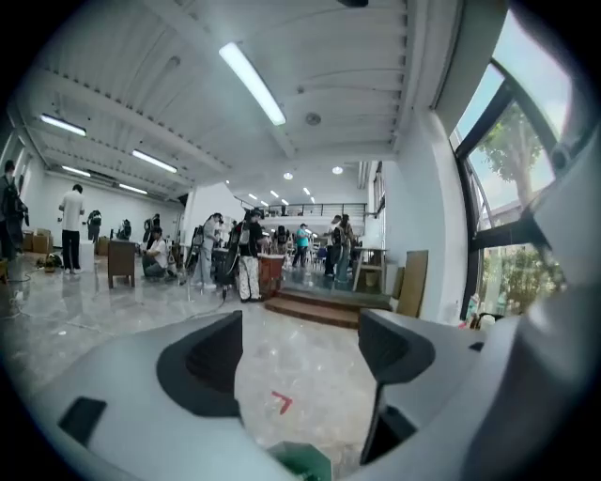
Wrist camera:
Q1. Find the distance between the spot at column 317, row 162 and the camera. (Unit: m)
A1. 2.555m

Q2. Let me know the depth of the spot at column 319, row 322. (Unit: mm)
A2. 1681mm

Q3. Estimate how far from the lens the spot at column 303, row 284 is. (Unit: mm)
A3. 2741mm

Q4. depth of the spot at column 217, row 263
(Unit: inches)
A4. 122.5in

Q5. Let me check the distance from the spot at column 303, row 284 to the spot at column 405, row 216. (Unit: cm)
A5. 214.2cm

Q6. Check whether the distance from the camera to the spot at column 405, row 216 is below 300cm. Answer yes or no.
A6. yes

